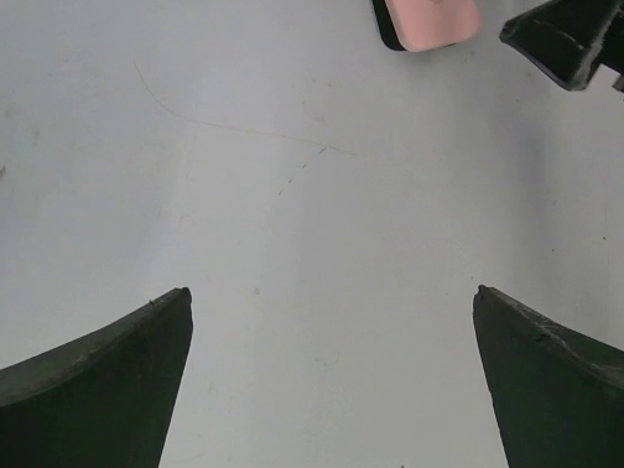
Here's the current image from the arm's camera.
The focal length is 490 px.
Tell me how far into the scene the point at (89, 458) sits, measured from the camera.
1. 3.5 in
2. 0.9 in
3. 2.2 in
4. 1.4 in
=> 1. 3.5 in
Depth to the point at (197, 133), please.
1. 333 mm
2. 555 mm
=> 1. 333 mm
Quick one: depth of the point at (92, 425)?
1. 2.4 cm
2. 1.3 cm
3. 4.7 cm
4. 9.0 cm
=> 4. 9.0 cm
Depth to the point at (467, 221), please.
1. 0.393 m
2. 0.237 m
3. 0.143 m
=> 1. 0.393 m
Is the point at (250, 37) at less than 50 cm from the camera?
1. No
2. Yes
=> 2. Yes
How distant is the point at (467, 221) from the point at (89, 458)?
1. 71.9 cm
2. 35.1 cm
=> 2. 35.1 cm
